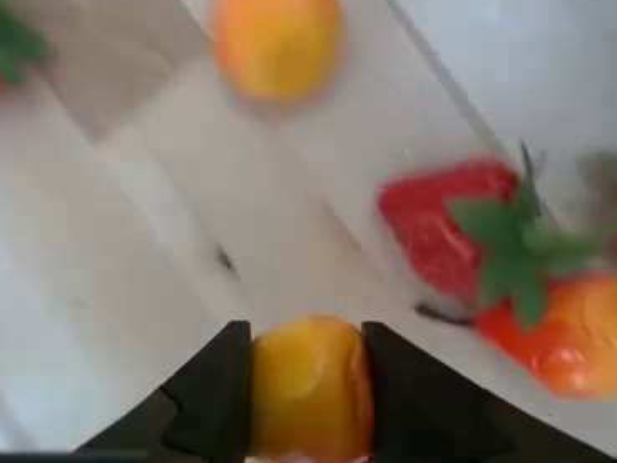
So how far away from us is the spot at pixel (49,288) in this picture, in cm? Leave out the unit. 16.2
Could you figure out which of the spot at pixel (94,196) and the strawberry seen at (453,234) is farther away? spot at pixel (94,196)
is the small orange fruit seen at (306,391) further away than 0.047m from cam yep
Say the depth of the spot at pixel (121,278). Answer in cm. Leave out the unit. 15.8
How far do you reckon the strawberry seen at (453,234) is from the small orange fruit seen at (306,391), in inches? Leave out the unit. 1.9
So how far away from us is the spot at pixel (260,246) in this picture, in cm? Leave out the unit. 15.3
